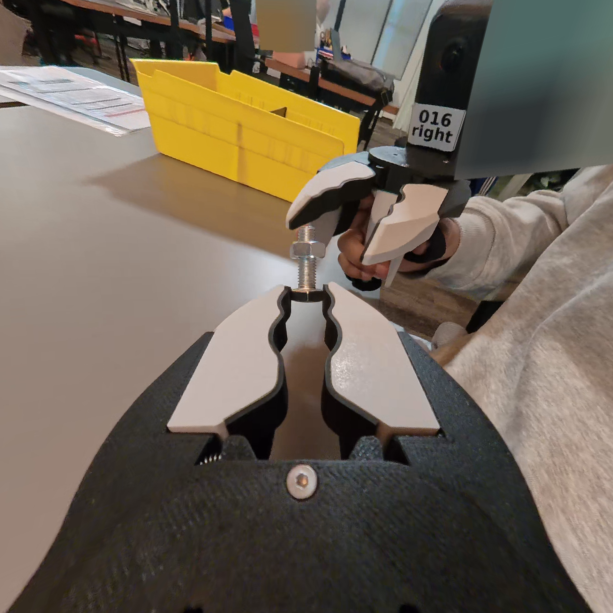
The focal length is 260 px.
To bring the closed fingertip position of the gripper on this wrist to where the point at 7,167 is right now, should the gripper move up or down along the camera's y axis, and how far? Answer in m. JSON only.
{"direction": "up", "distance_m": 0.141}

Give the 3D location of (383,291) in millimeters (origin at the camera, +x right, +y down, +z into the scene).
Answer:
(463, -91, 1537)

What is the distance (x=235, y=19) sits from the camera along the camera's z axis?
2503mm

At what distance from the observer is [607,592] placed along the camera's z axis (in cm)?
11.7

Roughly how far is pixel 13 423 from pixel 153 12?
10.233 ft

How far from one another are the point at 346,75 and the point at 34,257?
5.488ft

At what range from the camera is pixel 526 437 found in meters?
0.167

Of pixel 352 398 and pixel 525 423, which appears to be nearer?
pixel 352 398

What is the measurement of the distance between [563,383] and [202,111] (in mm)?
461

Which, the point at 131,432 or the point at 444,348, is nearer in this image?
the point at 131,432

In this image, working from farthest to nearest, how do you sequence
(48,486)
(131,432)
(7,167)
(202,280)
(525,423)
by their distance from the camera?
(7,167)
(202,280)
(525,423)
(48,486)
(131,432)

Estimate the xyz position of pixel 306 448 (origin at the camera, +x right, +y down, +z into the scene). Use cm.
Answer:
(0.0, 9.1, 16.6)

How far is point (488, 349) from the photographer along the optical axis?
247 mm

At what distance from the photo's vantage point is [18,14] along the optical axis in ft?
5.652

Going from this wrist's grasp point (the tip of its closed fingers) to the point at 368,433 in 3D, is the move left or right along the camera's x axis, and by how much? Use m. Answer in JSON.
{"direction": "right", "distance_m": 0.017}

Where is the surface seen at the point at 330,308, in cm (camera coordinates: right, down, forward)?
(1.0, 0.1, 10.7)

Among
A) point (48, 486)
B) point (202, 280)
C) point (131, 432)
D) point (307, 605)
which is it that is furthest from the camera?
point (202, 280)

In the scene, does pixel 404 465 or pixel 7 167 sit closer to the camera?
pixel 404 465

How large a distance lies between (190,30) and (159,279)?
128.43 inches

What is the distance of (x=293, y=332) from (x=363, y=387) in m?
0.156

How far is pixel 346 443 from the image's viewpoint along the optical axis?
170 mm

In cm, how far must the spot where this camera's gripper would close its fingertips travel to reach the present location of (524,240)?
28.1

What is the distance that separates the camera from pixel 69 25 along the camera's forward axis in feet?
5.275

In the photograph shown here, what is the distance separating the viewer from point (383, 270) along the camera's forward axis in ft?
0.750

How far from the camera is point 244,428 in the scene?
0.220ft

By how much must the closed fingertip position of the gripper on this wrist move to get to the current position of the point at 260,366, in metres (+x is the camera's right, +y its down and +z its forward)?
(-0.013, 0.028, -0.064)
